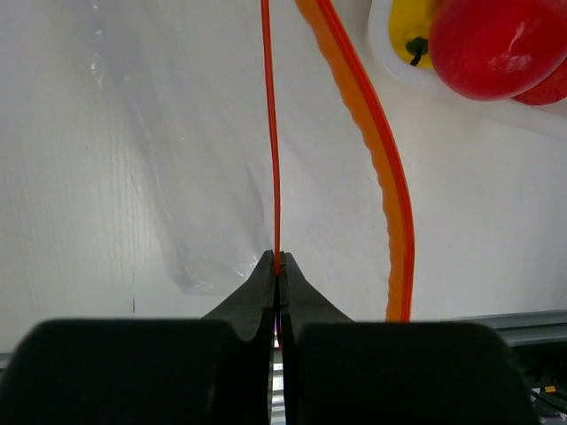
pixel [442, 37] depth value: 21.1 centimeters
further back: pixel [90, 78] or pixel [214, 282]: pixel [214, 282]
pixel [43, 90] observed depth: 27.8 centimeters
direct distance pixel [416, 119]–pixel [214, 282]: 26.7 centimeters
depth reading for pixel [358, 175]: 35.6 centimeters
